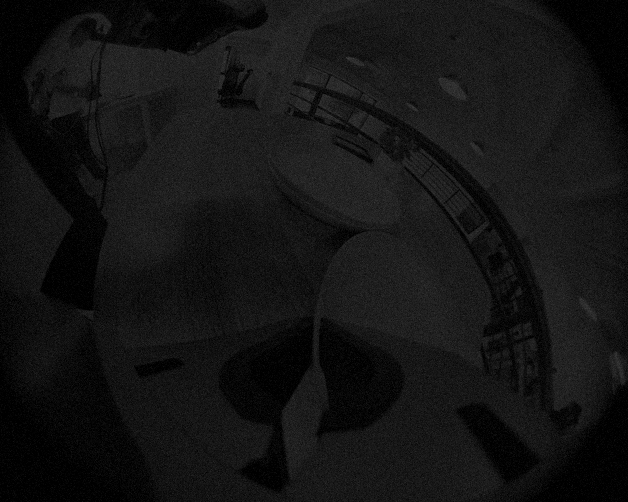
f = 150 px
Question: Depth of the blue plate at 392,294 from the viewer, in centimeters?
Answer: 16.7 centimeters

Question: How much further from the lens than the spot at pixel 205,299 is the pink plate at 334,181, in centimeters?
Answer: 16.4 centimeters

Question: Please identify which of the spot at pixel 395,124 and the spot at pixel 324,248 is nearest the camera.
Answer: the spot at pixel 324,248

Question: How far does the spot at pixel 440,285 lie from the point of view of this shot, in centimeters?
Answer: 18.1 centimeters

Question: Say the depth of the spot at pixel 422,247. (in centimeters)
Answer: 29.0 centimeters

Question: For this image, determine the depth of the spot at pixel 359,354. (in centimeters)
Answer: 6.5 centimeters

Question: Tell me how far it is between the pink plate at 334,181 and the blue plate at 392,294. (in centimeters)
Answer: 22.1 centimeters

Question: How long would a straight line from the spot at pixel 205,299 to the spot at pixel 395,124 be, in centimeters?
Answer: 122.5 centimeters

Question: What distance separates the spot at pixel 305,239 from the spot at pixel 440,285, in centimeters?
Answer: 20.9 centimeters

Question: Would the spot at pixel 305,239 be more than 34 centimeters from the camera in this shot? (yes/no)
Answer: no

